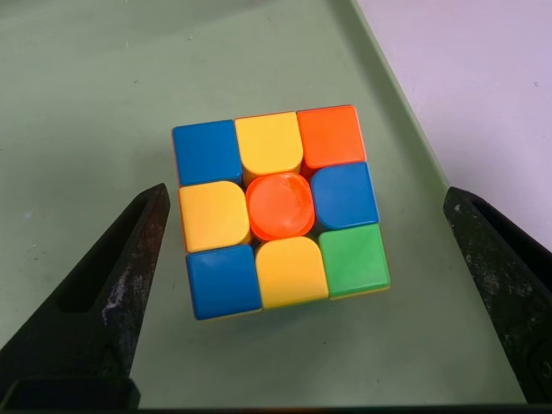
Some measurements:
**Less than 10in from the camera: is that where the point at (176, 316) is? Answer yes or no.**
Yes.

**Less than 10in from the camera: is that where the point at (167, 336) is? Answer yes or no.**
Yes.

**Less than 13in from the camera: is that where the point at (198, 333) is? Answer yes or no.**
Yes.

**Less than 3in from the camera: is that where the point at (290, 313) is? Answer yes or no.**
No.

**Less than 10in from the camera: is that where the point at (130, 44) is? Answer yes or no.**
Yes.

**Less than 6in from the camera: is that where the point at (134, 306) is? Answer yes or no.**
Yes.

